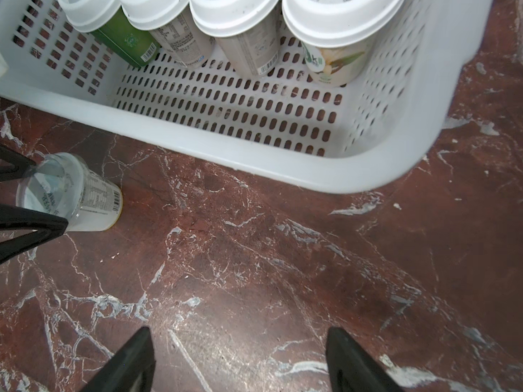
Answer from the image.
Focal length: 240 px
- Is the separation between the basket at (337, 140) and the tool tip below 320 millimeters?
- yes
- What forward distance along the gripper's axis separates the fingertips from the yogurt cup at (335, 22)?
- 10.5 centimeters more.
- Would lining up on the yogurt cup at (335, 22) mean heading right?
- yes
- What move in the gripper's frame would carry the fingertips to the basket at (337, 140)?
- In the tool frame, the offset from the fingertips to the basket at (337, 140) is 8.1 centimeters to the right, 4.2 centimeters up and 13.7 centimeters forward.
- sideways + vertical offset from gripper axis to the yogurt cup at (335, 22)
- You'd move 5.5 centimeters to the right and 11.2 centimeters up.
